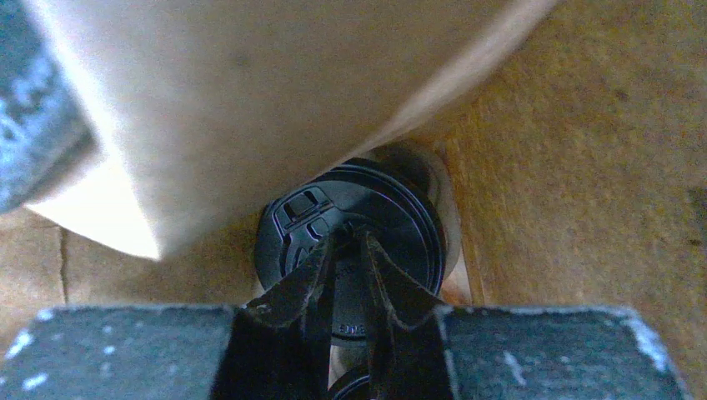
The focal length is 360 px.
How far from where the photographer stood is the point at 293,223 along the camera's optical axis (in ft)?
0.554

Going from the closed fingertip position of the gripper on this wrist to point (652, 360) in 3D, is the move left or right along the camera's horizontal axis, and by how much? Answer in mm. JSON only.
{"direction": "right", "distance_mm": 27}

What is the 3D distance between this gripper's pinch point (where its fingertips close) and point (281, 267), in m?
0.041

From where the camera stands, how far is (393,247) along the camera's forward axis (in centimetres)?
15.9

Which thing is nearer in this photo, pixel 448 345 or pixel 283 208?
pixel 448 345

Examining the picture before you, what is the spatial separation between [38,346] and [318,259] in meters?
0.082

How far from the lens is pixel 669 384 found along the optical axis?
0.030m

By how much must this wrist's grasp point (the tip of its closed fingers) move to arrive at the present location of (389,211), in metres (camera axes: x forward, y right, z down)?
(0.009, 0.018, -0.012)

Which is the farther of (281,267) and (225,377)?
(281,267)

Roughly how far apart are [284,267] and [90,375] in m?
0.142

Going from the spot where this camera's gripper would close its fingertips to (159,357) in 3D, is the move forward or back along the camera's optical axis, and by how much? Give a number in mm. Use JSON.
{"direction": "back", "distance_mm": 119}

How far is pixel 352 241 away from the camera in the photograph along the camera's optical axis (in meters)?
0.162

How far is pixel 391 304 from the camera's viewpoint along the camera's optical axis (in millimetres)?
78

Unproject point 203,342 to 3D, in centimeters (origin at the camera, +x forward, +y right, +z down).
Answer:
(3.2, -1.3, 1.3)

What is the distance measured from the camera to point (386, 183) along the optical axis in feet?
0.520

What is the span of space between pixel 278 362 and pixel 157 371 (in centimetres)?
2.3

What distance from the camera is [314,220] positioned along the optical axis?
16.7 centimetres

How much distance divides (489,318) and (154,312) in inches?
1.23

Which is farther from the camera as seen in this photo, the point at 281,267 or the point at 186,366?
the point at 281,267

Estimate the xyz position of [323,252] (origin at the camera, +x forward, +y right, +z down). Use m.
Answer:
(0.119, -0.009, 0.017)

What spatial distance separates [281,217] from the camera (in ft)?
0.556

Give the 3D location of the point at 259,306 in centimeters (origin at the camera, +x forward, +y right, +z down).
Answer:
(7.8, -2.0, 2.3)

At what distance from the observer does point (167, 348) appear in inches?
1.24

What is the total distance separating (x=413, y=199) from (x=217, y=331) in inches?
5.16
